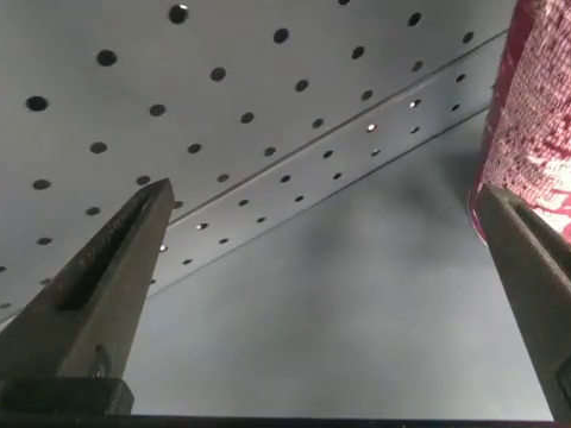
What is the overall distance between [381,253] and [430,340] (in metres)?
0.049

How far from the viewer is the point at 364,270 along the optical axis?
206 millimetres

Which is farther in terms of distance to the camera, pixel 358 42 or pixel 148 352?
pixel 148 352

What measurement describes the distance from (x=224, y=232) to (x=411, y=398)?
124 millimetres

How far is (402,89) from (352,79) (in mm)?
33

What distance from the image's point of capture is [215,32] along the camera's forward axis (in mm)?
121

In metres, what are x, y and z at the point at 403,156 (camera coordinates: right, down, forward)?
(0.069, -0.034, 0.226)

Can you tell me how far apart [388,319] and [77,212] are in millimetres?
150

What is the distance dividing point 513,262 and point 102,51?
0.129m

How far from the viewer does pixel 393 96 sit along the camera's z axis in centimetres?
18.1

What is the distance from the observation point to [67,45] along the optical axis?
0.348 feet

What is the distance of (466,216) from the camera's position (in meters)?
0.202

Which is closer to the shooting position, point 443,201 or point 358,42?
point 358,42

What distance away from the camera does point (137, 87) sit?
124mm

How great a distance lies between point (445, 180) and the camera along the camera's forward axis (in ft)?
0.700

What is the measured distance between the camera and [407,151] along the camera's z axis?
22.6cm

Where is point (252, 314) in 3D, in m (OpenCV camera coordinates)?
(-0.018, 0.055, 0.214)

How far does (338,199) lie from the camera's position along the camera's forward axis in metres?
0.226

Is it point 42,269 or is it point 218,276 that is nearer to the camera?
point 42,269

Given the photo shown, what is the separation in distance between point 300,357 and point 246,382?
0.102 feet

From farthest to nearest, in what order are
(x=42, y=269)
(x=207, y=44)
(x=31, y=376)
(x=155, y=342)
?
(x=155, y=342), (x=42, y=269), (x=207, y=44), (x=31, y=376)

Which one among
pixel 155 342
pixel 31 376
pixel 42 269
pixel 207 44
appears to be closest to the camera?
pixel 31 376

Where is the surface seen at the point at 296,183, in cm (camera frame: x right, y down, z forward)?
(0.6, -1.6, 20.5)
